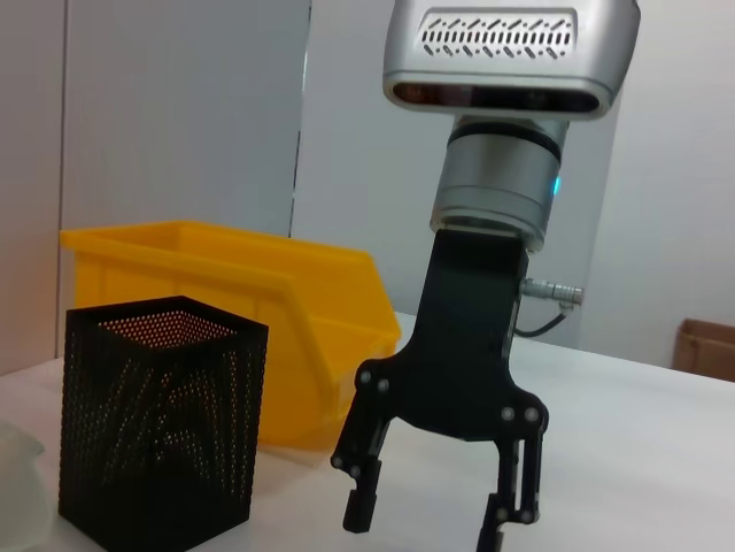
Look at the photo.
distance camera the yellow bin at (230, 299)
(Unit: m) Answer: I'd say 0.46 m.
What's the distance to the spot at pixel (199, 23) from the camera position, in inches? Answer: 27 in.
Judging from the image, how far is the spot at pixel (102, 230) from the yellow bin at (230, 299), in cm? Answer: Best guess: 13 cm.
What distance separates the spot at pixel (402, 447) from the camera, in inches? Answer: It's about 20 in away.
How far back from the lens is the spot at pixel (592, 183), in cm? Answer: Roughly 89 cm.
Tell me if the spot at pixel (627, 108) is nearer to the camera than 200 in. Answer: Yes
